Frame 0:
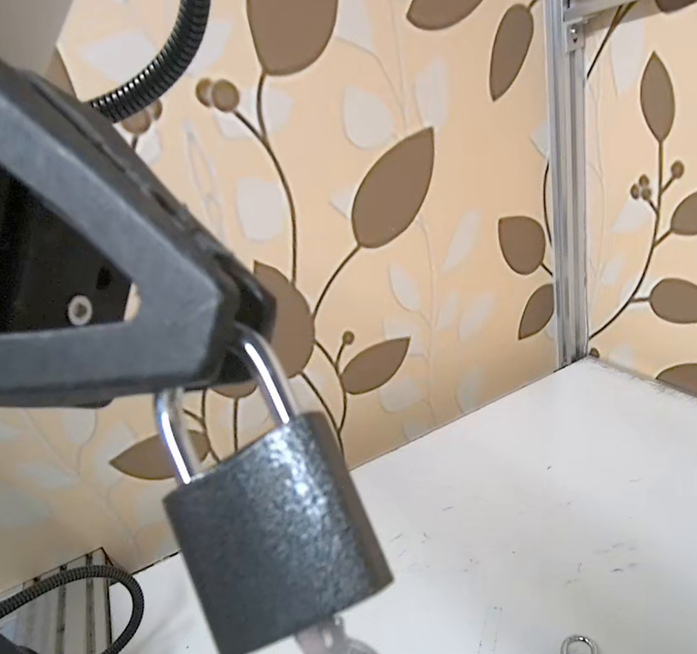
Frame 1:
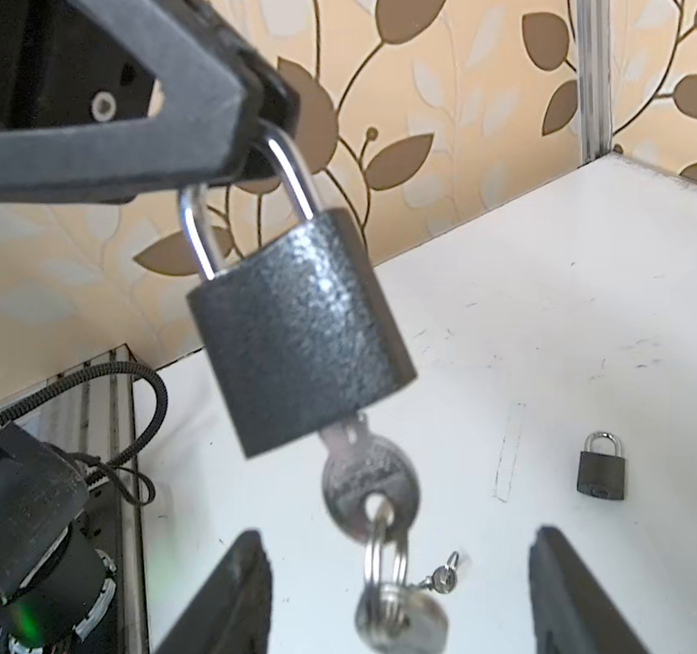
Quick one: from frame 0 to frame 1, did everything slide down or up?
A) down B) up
B
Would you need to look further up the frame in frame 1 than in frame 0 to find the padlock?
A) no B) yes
B
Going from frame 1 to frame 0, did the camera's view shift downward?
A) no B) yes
A
